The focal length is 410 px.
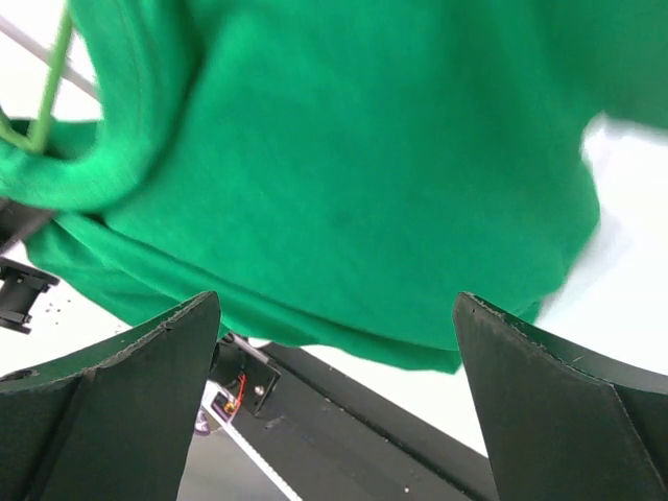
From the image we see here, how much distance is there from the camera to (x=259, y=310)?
285 millimetres

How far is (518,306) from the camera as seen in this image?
0.998 ft

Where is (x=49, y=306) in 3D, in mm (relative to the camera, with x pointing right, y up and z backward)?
(-412, -76, -575)

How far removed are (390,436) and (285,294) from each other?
30.1cm

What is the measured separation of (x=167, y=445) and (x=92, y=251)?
0.731 feet

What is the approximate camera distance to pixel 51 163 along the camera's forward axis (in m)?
0.23

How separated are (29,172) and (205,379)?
0.629 ft

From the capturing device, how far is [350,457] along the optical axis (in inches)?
19.49

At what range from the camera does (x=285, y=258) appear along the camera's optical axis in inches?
10.05

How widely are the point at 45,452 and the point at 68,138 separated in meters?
0.23

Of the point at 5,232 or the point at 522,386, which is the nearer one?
the point at 522,386

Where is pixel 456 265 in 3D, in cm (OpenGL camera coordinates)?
(7.7, -0.8, -26.5)

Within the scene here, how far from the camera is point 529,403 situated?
0.298 ft

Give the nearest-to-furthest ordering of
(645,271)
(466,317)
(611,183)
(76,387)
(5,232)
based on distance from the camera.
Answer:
(76,387)
(466,317)
(5,232)
(645,271)
(611,183)

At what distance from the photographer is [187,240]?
25.3 centimetres

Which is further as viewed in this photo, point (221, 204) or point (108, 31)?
point (221, 204)

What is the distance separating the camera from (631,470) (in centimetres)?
6.3
